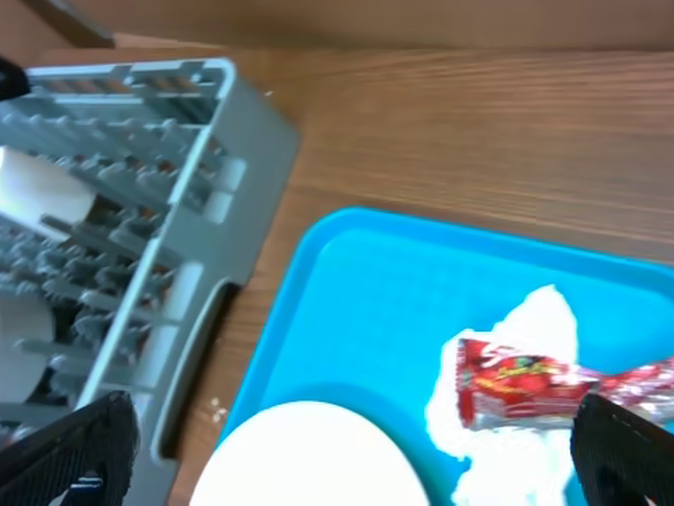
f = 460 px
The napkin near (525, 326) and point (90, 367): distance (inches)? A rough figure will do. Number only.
13

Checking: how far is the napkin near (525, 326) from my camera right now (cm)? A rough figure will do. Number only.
28

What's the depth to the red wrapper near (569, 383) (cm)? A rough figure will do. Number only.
26

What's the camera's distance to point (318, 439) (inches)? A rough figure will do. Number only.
13

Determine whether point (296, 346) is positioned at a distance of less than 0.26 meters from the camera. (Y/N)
N

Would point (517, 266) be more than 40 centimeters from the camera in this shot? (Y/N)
N

